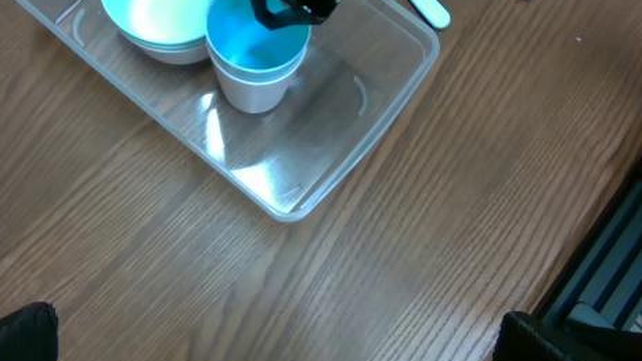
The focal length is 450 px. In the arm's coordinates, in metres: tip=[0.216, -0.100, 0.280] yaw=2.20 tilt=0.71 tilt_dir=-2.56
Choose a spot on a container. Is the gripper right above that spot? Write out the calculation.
Container: at (284, 152)
Where the gripper would land: (260, 294)
Offset right in the picture ≈ 0.019 m
Offset up in the picture ≈ 0.123 m
Picture right, in the arm's axes = (cos(yaw), sin(yaw)) = (cos(2.20), sin(2.20)) = (-0.589, 0.808)
Picture up, in the arm's axes = (-sin(yaw), cos(yaw)) = (-0.808, -0.589)
Move = offset right × picture right + offset up × picture up = 0.019 × (-0.589, 0.808) + 0.123 × (-0.808, -0.589) = (-0.111, -0.057) m
Target = tip + move = (0.216, -0.100) + (-0.111, -0.057) = (0.105, -0.157) m
Distance to move = √((-0.111)² + (-0.057)²) = 0.125 m
Lined up (within 0.02 m)? 0.125 ≥ 0.02, so no
